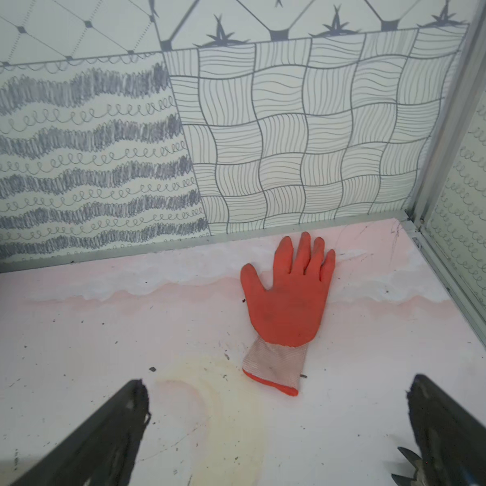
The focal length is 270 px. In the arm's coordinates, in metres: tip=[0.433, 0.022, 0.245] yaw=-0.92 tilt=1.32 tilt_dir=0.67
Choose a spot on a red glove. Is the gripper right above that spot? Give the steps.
Red glove: at (287, 295)
Spot straight below the gripper: below the image
Error right in the image ~ 0.008 m
Error up in the image ~ 0.194 m
Image right, in the arm's axes = (cos(yaw), sin(yaw)) = (cos(-0.92), sin(-0.92)) = (0.606, -0.796)
Image up, in the arm's axes = (-sin(yaw), cos(yaw)) = (0.796, 0.606)
Move = error right * image right + error up * image up = 0.008 * (0.606, -0.796) + 0.194 * (0.796, 0.606) = (0.159, 0.111) m
New position = tip + move = (0.433, 0.022) + (0.159, 0.111) = (0.592, 0.133) m
Distance to move = sqrt(0.159**2 + 0.111**2) = 0.194 m
Lined up (within 0.02 m)? 0.194 >= 0.02, so no
